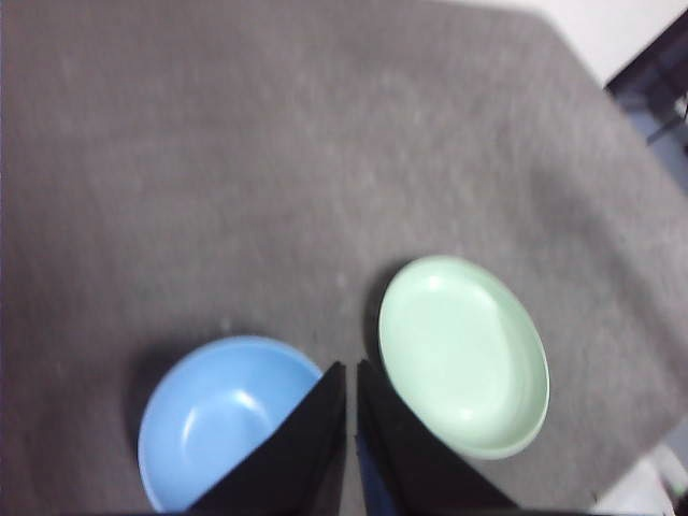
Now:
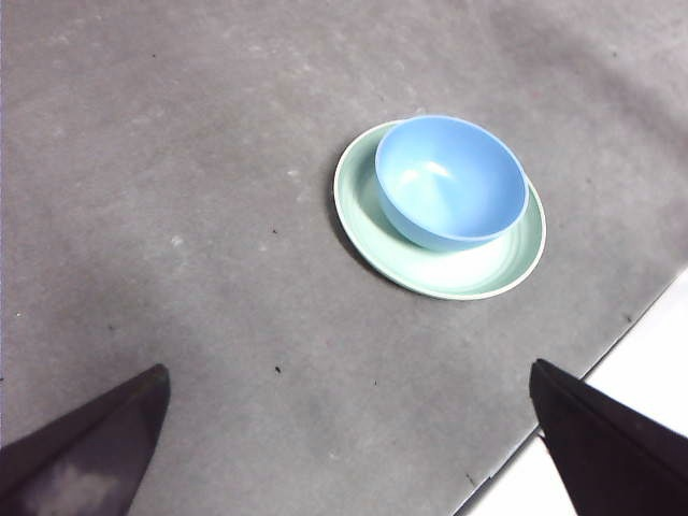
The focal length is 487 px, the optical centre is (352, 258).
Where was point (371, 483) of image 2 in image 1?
out of view
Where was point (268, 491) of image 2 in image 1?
out of view
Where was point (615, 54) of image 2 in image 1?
[623, 238]
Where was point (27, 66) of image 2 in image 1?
[123, 107]
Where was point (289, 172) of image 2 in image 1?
[337, 277]
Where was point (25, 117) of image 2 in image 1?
[112, 162]
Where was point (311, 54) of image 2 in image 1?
[377, 168]
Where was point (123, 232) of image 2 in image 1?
[181, 307]
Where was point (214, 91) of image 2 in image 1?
[288, 183]
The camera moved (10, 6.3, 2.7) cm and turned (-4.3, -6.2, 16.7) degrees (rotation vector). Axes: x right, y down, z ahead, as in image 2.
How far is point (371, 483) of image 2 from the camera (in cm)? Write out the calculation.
Same point in image 1: out of view, so can't triangulate
Depth by eye ≈ 33.7 cm
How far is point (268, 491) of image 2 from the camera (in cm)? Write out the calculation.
Same point in image 1: out of view, so can't triangulate
Depth by eye ≈ 32.2 cm
